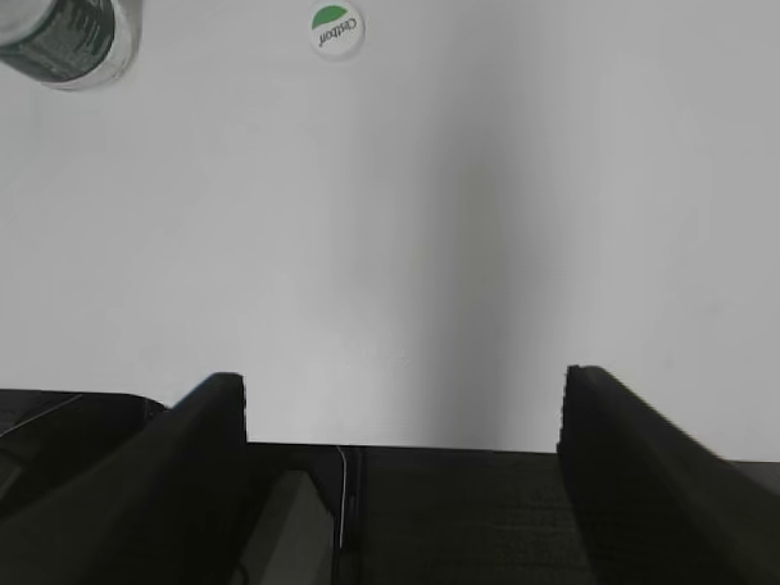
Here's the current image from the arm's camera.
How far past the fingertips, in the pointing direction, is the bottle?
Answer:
0.199 meters
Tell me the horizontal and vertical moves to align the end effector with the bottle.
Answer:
left: 0.144 meters and up: 0.054 meters
